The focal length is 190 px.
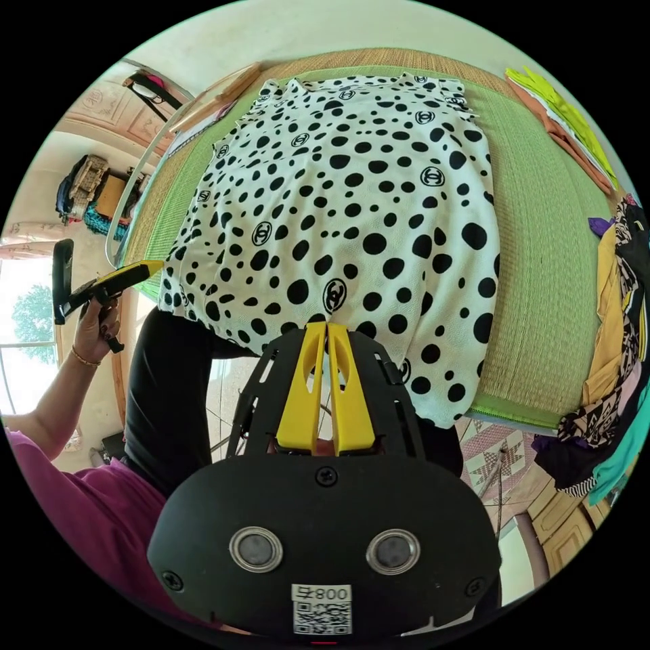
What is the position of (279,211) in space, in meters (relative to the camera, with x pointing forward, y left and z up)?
(0.184, 0.053, 0.131)

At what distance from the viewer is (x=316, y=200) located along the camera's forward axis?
6.78 inches

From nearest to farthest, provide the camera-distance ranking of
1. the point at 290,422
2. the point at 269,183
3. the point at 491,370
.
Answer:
1. the point at 290,422
2. the point at 491,370
3. the point at 269,183

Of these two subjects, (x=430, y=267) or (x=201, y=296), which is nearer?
(x=430, y=267)

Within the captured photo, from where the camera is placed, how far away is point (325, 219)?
16.7 cm

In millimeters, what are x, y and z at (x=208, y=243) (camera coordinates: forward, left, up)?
(220, 168, 120)

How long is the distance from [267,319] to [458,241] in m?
0.184

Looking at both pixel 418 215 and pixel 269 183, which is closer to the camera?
pixel 418 215

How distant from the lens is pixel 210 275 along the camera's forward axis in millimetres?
208

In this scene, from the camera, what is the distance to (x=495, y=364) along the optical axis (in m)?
0.129

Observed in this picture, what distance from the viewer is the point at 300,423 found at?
2.50 inches

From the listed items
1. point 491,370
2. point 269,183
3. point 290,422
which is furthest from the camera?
point 269,183

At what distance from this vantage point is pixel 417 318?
5.26 inches

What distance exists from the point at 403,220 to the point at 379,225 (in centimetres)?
2.2

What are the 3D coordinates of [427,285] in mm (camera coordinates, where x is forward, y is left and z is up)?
(133, -78, 34)

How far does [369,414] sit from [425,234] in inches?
5.49

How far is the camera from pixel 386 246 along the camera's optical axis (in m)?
0.145

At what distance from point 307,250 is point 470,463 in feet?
2.975

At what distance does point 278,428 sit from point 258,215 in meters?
0.228

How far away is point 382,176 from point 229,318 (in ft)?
0.722

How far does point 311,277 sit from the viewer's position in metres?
0.167

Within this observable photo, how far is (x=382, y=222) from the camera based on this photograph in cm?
14.6
